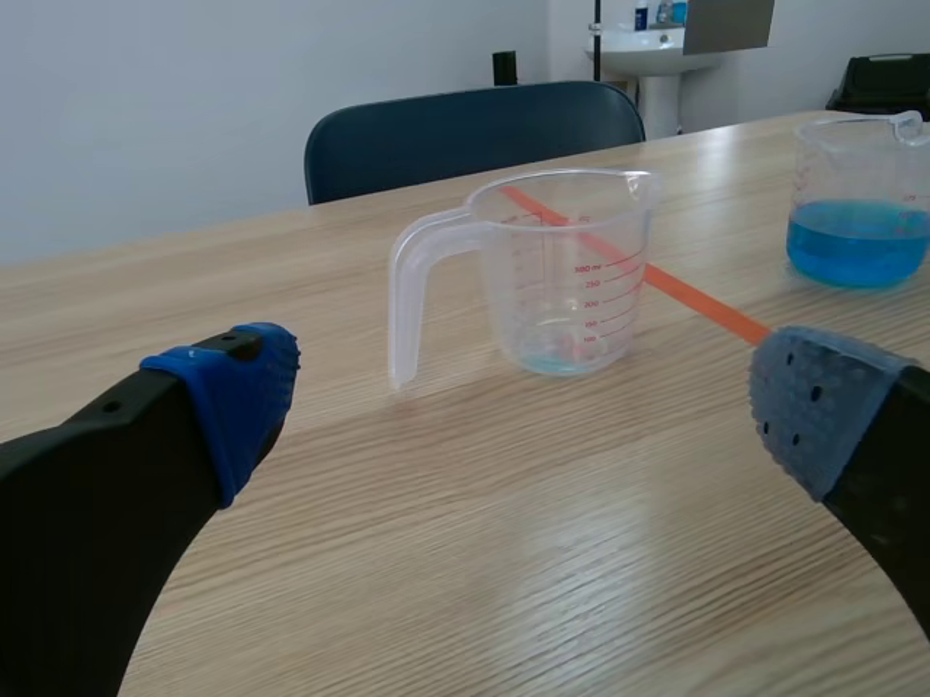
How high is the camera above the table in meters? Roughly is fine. ~0.17 metres
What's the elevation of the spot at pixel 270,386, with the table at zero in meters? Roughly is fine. ~0.11 metres
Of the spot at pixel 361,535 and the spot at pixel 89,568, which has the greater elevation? the spot at pixel 89,568
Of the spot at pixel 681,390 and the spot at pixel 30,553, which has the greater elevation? the spot at pixel 30,553
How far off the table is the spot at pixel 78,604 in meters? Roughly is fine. ~0.11 metres
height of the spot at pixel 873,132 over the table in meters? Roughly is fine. ~0.08 metres
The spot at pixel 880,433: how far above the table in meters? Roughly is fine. ~0.12 metres
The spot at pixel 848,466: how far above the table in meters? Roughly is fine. ~0.11 metres
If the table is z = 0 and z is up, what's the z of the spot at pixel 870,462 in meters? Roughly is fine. ~0.11 metres
